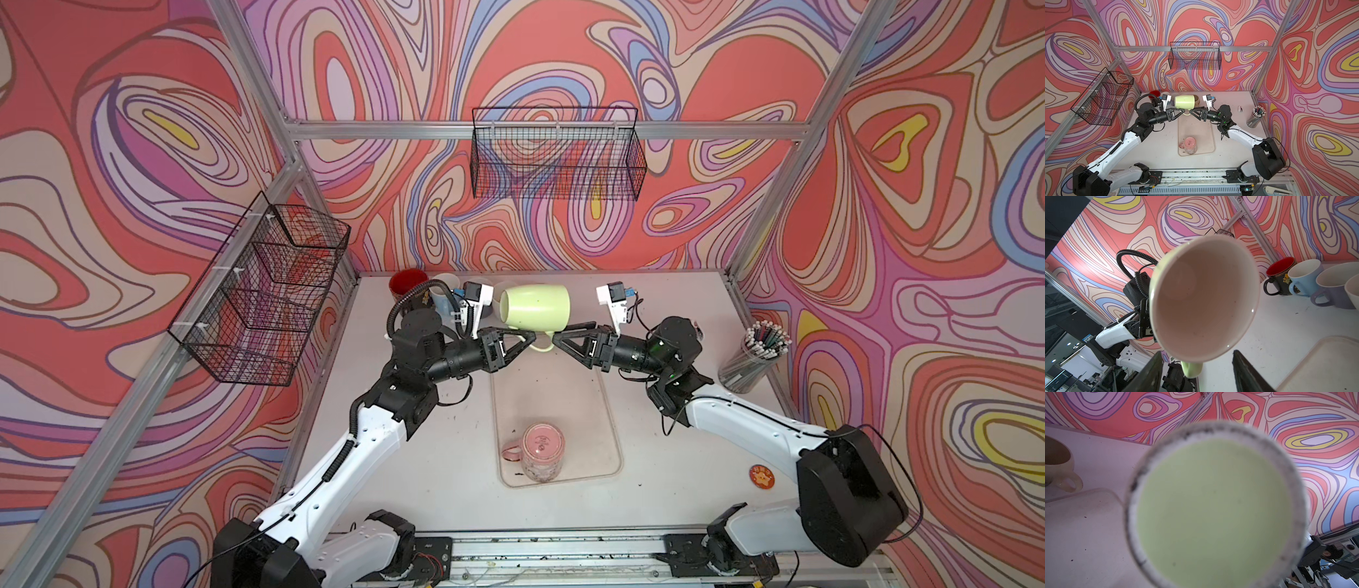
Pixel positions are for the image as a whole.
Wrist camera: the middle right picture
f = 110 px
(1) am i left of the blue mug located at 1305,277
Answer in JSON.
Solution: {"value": true}
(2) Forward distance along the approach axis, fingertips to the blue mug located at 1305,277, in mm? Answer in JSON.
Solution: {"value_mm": 261}
